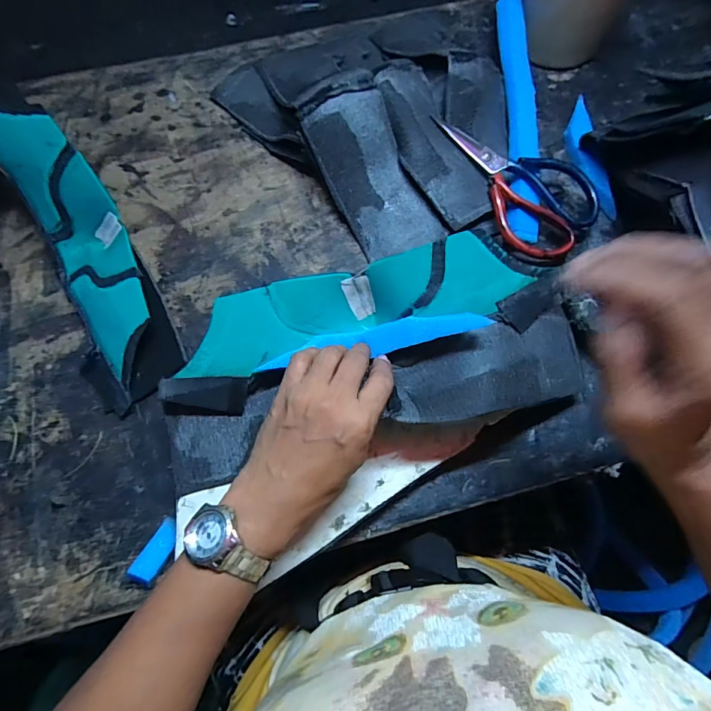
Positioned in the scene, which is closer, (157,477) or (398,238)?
(157,477)

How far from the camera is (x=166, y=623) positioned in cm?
23.4

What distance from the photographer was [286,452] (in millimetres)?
273

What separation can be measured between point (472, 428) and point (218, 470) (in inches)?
8.16

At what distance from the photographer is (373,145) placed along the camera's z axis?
420 millimetres

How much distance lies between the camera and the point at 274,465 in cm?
27.2

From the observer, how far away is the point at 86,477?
0.357 m

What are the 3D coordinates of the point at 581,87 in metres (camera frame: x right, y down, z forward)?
(0.277, -0.328, 0.514)

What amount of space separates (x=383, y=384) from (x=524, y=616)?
0.508 feet

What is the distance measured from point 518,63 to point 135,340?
0.504 m

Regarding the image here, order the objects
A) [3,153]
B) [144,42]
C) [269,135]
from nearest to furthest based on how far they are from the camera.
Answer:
[3,153]
[269,135]
[144,42]

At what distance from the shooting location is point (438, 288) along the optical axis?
1.122ft

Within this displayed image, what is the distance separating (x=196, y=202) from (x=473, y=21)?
0.443 m

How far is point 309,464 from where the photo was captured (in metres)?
0.269

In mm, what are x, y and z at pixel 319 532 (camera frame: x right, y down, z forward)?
(-27, 135, 319)

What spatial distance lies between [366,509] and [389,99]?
0.386m

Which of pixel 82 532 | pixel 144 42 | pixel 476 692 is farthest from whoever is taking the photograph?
pixel 144 42

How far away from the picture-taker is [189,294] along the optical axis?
0.418 m

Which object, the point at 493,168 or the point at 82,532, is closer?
the point at 82,532

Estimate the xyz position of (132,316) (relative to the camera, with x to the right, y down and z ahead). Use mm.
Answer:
(-196, -35, 370)

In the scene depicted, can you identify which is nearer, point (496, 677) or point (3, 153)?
point (496, 677)

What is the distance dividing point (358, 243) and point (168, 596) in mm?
342

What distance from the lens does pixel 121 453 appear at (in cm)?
36.3
